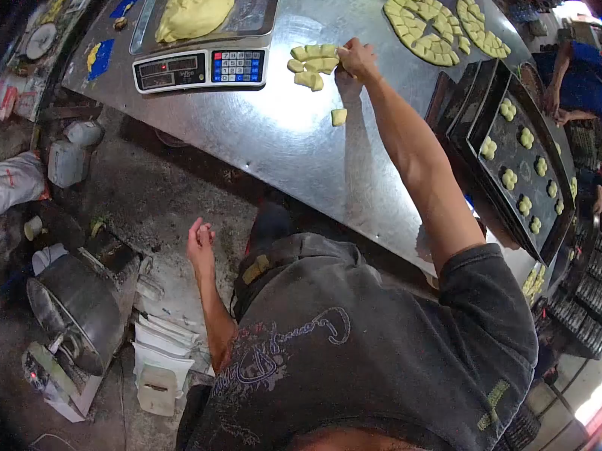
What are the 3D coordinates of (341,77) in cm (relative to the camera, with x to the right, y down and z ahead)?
(9.5, -36.6, 48.0)

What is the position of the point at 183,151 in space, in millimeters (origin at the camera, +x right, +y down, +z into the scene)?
(-768, -480, 1318)

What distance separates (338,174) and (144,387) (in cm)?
163.0

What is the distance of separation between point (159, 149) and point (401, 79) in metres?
1.473

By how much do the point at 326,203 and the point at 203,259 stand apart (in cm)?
33.3

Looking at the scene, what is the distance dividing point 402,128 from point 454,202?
145 mm

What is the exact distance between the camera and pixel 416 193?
0.282 meters

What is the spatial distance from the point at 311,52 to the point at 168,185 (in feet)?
4.279

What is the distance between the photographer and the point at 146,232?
4.594 feet

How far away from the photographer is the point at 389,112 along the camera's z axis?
0.325 m

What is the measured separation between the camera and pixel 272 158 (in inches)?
21.16

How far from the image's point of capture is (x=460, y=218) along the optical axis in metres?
0.220

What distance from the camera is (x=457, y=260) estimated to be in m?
0.199

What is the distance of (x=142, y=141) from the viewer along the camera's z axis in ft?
4.155

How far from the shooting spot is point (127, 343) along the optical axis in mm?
1094

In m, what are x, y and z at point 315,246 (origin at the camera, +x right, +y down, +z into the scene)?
(0.031, 0.045, 0.496)

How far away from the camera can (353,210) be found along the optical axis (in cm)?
60.6
